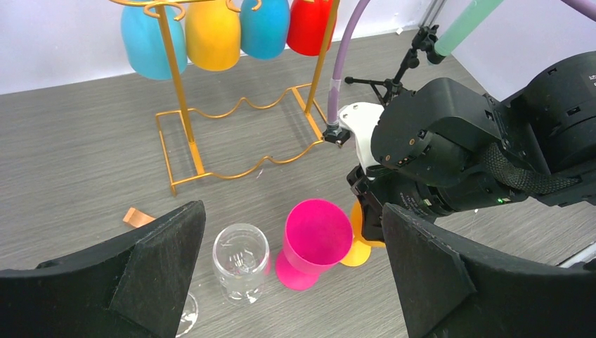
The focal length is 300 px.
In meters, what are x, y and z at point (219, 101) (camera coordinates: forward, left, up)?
(0.659, 0.170, 0.149)

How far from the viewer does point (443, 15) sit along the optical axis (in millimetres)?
920

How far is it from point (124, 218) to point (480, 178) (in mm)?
487

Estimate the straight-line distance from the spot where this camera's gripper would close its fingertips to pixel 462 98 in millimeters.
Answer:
128

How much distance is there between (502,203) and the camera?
21.9cm

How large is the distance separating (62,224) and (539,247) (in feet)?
2.828

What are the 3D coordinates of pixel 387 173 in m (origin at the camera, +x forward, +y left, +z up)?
(0.291, -0.086, -0.004)

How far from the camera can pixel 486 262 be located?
7.3 centimetres

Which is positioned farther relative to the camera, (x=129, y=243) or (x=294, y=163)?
(x=294, y=163)

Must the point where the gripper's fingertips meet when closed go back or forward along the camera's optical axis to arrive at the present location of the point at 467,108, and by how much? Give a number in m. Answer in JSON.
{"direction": "forward", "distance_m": 0.035}

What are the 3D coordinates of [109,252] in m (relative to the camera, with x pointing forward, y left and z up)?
(0.082, 0.052, -0.023)

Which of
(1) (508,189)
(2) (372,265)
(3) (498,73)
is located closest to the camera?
(1) (508,189)

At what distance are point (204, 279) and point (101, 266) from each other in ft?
1.430

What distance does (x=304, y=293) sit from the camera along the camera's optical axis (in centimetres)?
48.2

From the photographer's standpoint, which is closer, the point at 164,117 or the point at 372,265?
the point at 372,265

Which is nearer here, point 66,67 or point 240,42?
point 240,42

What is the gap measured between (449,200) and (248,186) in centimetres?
38.6

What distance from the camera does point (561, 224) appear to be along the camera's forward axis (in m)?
0.631

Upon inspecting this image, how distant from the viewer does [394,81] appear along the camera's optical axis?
0.665 meters

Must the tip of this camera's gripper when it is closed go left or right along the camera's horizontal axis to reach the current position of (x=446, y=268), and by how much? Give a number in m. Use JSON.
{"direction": "right", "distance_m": 0.045}

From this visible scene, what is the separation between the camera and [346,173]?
613mm

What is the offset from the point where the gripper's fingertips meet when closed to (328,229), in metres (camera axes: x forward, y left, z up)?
(0.261, -0.044, -0.062)

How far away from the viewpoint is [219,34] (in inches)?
16.31

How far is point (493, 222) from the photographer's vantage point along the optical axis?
60.7 centimetres

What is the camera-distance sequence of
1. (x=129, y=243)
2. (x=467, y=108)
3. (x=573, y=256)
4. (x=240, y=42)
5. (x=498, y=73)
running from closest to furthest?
(x=129, y=243), (x=467, y=108), (x=240, y=42), (x=573, y=256), (x=498, y=73)

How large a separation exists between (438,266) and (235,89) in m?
0.658

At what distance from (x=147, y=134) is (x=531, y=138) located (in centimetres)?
59.7
